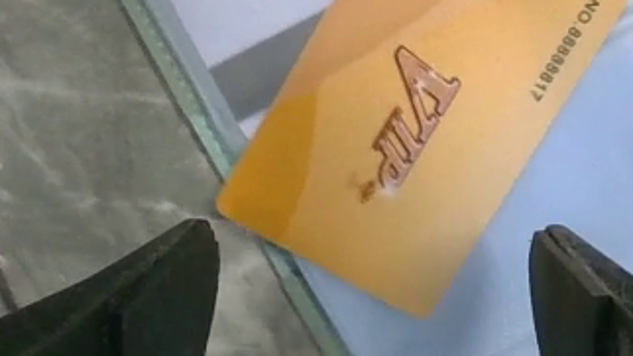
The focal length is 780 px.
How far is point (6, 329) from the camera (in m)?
0.096
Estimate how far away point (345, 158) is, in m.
0.167
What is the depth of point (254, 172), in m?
0.166
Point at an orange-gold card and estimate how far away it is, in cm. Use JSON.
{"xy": [459, 34], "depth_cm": 16.5}
